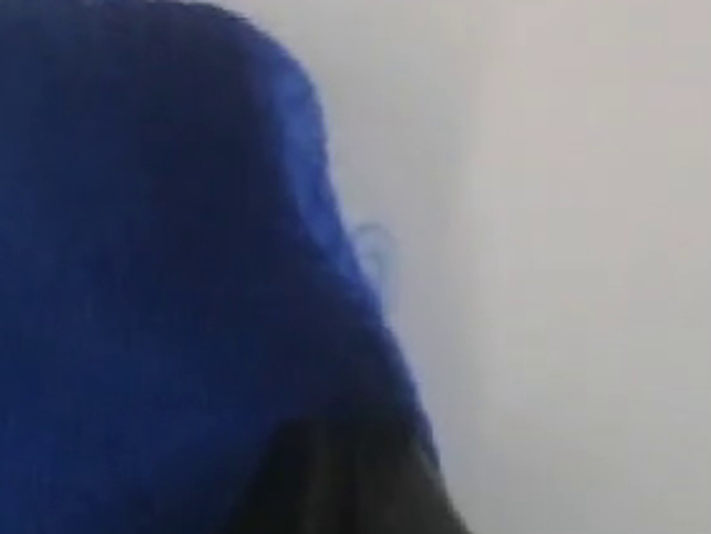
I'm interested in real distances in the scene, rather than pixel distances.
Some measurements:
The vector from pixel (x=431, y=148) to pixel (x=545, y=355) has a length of 2.3 centimeters.
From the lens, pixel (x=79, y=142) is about 12.2 centimeters away.
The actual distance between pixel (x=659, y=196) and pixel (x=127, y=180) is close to 5.2 centimeters.
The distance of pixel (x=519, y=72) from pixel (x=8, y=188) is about 5.2 centimeters.
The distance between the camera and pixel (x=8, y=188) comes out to 12.1 centimeters.
